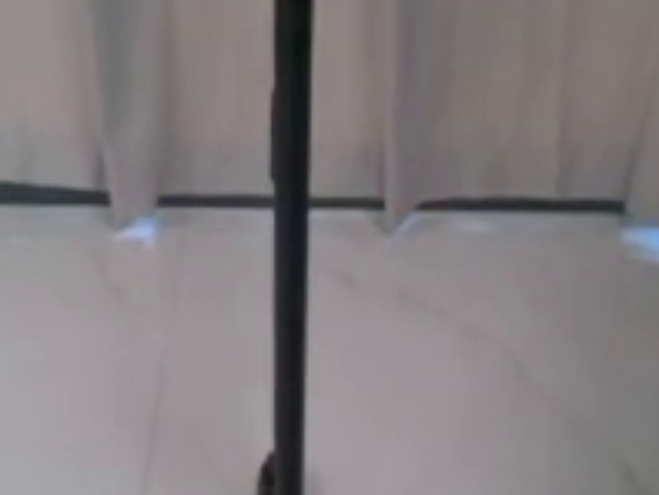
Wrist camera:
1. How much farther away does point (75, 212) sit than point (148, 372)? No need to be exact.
0.3 m.
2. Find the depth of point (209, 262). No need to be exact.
1.5 m.
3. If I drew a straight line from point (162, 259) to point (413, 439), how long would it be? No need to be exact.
0.5 m.
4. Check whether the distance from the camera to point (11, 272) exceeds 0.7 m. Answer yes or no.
Yes.
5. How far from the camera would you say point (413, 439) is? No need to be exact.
1.2 m.
